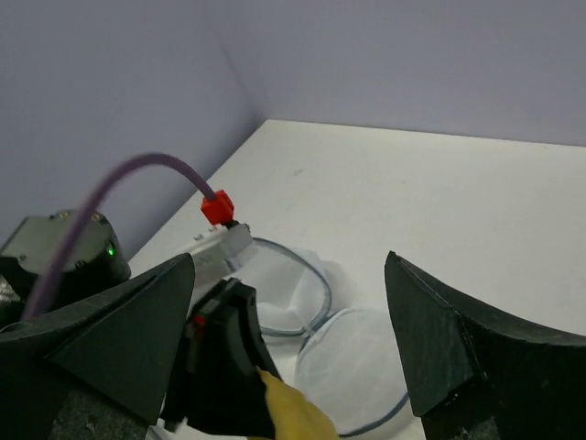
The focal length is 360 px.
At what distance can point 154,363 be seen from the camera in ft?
0.360

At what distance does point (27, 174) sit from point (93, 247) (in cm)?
61.2

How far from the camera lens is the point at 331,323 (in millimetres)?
520

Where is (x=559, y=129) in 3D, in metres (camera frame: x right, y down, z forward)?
(0.415, -0.141, 0.569)

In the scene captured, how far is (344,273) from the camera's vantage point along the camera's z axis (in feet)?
1.879

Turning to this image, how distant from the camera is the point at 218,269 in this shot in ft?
0.756

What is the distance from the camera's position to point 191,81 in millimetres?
893

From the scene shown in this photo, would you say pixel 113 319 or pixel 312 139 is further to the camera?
pixel 312 139

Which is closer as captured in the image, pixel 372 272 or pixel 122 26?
pixel 372 272

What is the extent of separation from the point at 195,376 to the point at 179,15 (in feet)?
2.793

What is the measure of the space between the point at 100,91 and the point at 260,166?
0.371 meters

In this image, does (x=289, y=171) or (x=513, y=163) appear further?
(x=289, y=171)

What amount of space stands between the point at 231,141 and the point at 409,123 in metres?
0.512

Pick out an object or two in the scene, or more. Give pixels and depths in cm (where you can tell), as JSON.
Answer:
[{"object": "table", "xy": [439, 202], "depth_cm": 59.6}, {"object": "open mesh laundry bag", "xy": [352, 366]}, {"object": "yellow bra", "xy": [293, 417], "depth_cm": 26.2}]

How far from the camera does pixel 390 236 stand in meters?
0.588

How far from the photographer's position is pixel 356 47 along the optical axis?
0.681 meters

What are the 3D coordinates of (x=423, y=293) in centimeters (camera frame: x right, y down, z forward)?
(3.5, 2.1, 10.1)

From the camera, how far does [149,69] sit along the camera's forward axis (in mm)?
807
